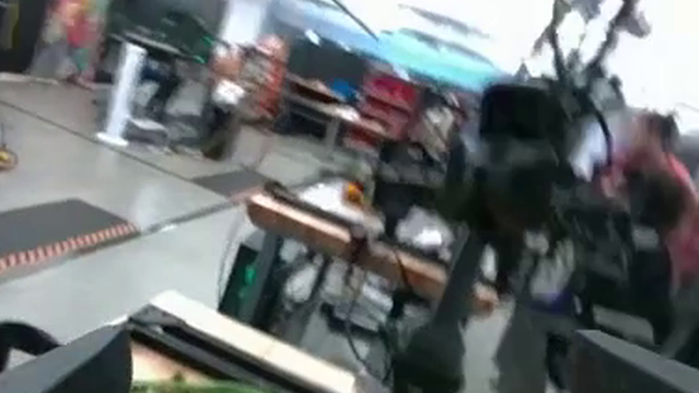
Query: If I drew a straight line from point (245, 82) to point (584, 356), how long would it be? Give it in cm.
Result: Close to 560.0 cm.
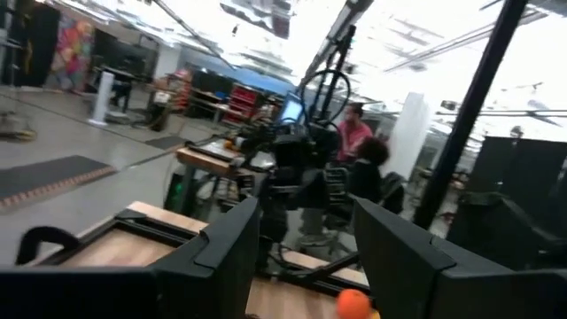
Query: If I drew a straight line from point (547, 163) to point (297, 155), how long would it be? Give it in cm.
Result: Close to 274.7 cm.
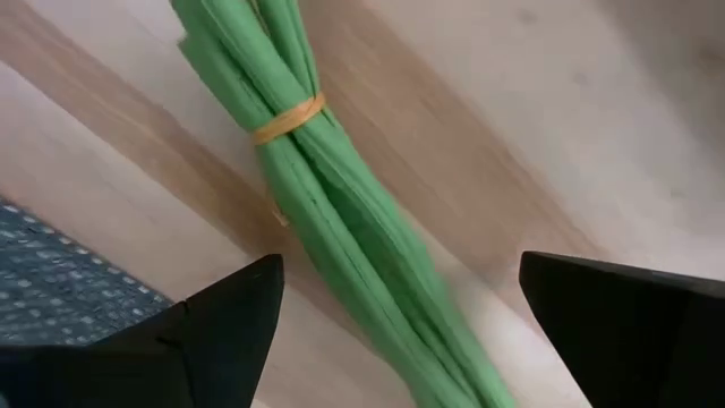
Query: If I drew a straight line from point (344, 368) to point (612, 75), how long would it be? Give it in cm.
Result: Close to 12.1 cm.
